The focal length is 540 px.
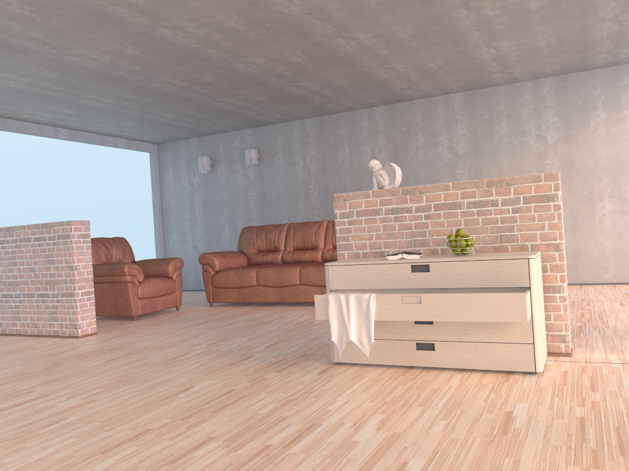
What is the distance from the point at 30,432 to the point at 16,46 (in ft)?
11.0

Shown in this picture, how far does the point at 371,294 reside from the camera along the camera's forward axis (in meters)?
2.91

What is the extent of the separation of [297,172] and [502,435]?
6.25m

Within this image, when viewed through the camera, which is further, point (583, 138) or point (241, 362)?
point (583, 138)

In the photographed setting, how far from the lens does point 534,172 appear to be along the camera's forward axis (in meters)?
6.54

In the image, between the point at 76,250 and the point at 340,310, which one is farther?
the point at 76,250

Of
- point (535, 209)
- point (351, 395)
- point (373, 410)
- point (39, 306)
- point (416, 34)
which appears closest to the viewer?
point (373, 410)

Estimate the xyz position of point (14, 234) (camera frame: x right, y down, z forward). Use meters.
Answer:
(-2.87, -0.01, 5.20)

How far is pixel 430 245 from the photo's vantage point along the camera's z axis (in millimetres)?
3436

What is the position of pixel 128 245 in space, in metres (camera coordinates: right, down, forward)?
(-2.28, 0.12, 6.68)

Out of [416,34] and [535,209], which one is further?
[416,34]

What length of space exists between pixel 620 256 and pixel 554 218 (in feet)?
12.2

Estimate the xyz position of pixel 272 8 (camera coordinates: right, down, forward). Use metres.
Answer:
(-0.31, -1.67, 4.00)

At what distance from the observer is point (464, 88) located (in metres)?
6.69

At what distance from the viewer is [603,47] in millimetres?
5439

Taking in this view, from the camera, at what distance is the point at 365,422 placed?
224 centimetres

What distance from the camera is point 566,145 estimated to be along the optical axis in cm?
638

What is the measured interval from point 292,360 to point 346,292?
0.57 m

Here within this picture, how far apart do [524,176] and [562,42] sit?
9.09 feet

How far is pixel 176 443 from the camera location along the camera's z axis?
2144 millimetres

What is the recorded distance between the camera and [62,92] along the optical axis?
577cm

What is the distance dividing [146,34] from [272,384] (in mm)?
3005

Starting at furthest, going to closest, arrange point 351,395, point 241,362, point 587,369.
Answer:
point 241,362
point 587,369
point 351,395
